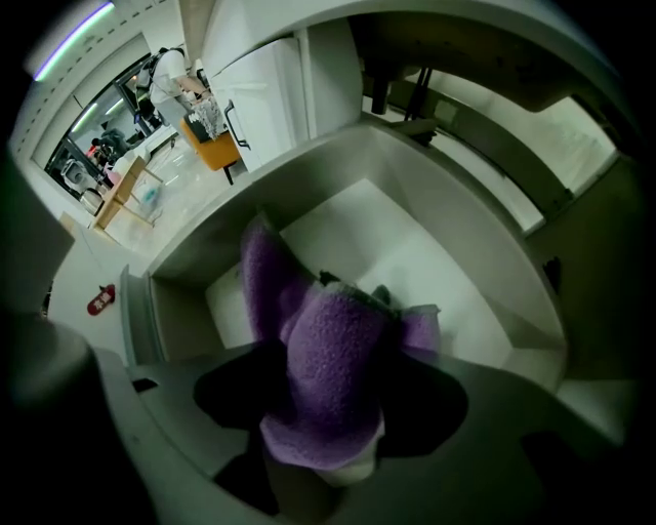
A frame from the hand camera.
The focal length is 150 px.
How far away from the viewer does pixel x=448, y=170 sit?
roughly 7.3 centimetres
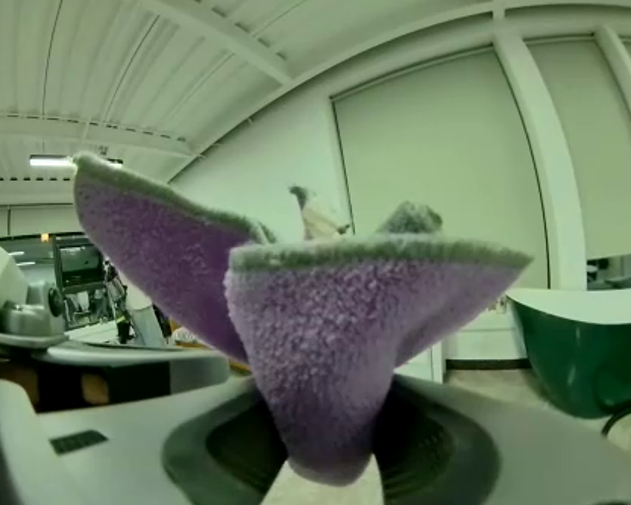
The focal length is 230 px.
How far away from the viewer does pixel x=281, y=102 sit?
roughly 215.0 centimetres
